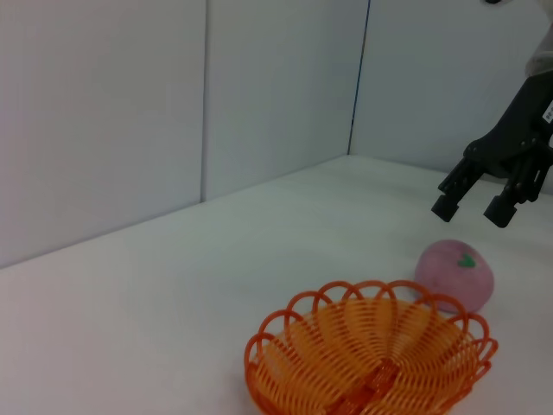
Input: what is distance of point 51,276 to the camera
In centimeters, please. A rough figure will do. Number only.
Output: 44
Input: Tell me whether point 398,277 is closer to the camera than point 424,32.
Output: Yes.
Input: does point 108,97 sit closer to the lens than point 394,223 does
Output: Yes.
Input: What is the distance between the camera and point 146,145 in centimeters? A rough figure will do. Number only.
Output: 53
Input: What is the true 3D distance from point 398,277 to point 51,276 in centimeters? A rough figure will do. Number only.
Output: 30
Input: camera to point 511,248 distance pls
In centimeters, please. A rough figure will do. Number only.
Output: 57
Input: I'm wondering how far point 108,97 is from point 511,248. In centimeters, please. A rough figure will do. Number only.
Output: 44
